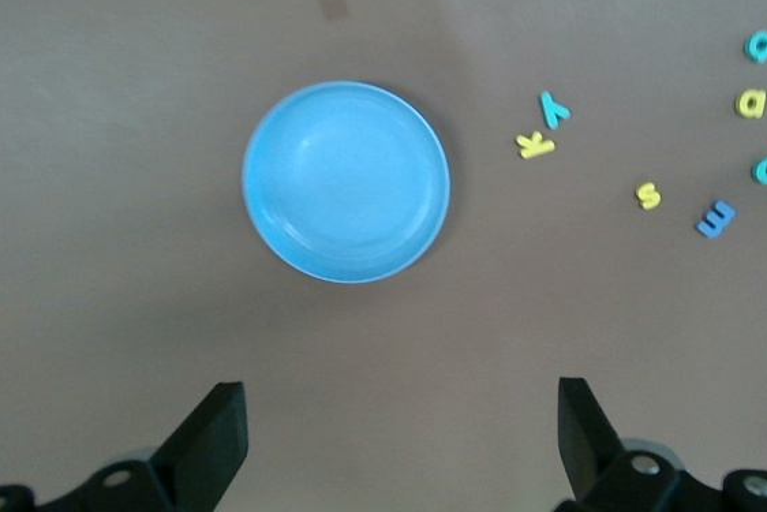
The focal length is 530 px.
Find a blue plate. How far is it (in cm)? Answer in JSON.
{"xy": [344, 167], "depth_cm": 52.6}
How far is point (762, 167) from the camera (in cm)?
53.0
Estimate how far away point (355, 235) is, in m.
0.541
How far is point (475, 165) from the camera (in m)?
0.532
